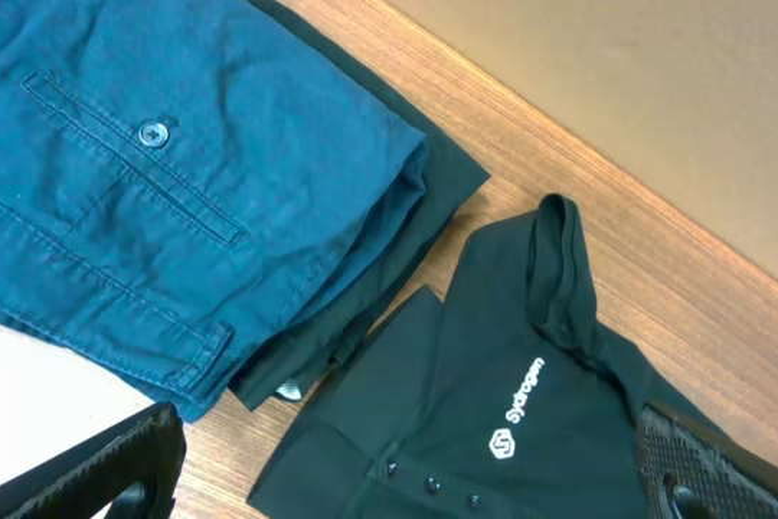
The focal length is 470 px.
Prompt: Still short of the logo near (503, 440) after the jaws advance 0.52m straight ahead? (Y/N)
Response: N

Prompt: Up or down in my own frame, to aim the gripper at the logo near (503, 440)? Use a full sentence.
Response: Go down.

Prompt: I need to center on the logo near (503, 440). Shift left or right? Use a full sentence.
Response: The logo near (503, 440) lies to the gripper's right.

